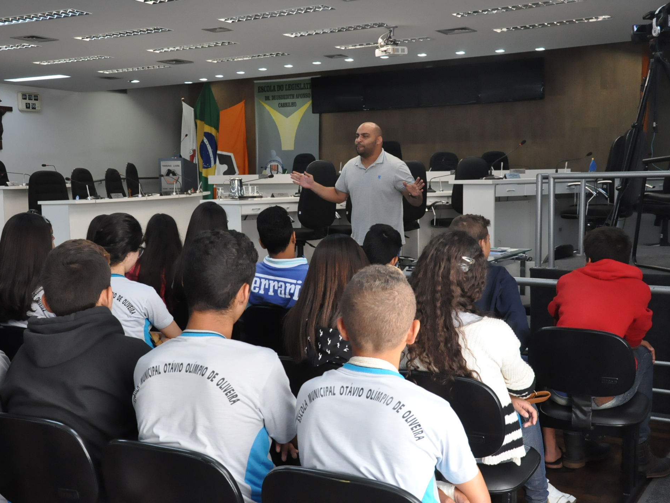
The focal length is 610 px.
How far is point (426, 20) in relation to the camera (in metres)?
7.13

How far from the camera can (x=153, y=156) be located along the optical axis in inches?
548

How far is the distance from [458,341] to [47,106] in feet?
40.6

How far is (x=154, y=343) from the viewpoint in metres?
2.59

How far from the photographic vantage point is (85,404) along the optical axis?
145cm

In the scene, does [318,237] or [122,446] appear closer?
[122,446]

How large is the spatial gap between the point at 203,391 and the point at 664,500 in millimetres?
1940

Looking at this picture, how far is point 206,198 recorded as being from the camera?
355 inches

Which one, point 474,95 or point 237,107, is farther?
point 237,107

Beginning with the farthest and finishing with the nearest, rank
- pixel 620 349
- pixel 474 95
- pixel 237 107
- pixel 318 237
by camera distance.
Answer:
1. pixel 237 107
2. pixel 474 95
3. pixel 318 237
4. pixel 620 349

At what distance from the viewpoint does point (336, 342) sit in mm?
1941

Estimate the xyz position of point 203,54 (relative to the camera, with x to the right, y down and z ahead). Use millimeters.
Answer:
(-1959, -2924, 9099)

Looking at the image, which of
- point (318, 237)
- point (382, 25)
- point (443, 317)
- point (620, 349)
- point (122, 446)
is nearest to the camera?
point (122, 446)

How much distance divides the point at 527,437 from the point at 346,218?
12.9ft

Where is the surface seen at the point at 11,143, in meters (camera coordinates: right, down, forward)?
(-6.02, -2.01, 11.39)

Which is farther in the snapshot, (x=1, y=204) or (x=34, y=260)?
(x=1, y=204)

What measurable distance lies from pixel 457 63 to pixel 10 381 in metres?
10.2

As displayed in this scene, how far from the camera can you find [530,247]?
6.28 metres

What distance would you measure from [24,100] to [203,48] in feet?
16.2

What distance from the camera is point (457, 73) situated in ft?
34.8

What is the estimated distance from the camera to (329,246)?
6.88 feet

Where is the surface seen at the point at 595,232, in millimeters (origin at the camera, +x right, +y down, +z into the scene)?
(1116, -81, 2614)

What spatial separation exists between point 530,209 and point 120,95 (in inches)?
397
